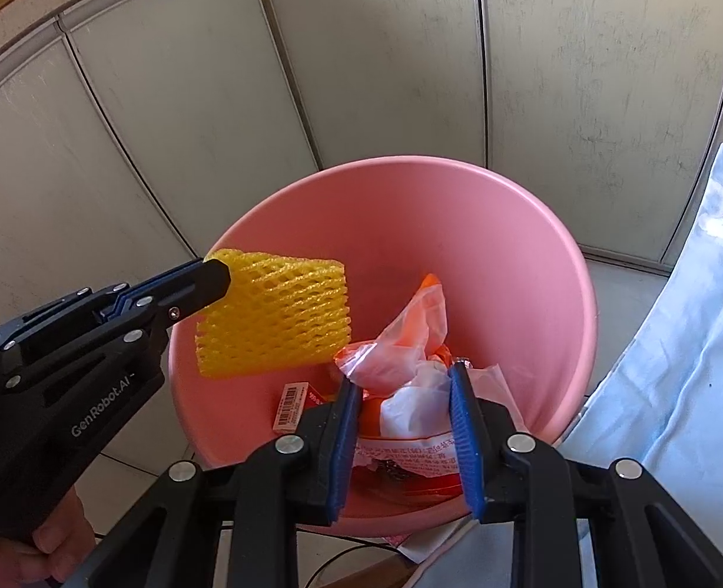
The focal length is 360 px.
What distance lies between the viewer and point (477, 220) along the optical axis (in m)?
0.226

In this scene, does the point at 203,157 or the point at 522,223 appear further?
the point at 203,157

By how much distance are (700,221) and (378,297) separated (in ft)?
0.833

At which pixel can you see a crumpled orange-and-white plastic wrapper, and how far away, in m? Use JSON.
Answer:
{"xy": [408, 360], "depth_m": 0.111}

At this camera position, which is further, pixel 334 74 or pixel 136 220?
pixel 334 74

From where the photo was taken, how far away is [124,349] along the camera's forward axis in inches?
3.66

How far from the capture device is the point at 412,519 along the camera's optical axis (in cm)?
11.1

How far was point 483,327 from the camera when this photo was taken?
0.263m

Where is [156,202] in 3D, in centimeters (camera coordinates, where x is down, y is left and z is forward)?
(-13.0, 30.6, 46.3)

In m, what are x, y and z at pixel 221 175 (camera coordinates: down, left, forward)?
(-0.197, 0.241, 0.562)

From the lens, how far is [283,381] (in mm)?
254

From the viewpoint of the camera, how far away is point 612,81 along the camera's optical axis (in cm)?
37.2

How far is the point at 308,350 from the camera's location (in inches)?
6.42

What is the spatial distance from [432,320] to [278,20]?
67.9 centimetres

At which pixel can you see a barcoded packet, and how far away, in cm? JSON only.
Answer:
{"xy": [292, 405], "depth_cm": 23.7}

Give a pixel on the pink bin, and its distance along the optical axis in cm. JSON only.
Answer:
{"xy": [520, 223], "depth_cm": 19.7}

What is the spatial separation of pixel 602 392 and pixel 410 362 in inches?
3.16

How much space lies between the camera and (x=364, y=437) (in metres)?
0.112

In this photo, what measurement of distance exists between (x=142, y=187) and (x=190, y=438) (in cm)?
43.1

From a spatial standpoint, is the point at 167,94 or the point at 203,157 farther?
the point at 203,157

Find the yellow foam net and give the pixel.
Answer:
(275, 315)
